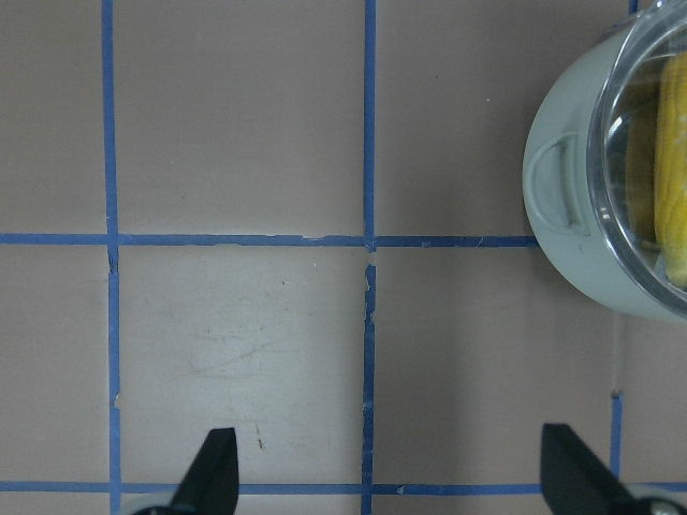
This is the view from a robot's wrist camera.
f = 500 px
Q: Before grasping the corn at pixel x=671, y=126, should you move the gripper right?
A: yes
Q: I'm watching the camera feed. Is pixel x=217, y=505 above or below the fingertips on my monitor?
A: below
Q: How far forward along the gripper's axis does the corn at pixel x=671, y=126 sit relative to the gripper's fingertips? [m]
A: approx. 0.240 m
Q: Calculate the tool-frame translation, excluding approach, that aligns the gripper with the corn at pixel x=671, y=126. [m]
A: 0.236 m to the right, then 0.134 m up
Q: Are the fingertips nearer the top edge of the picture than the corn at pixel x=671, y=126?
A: no
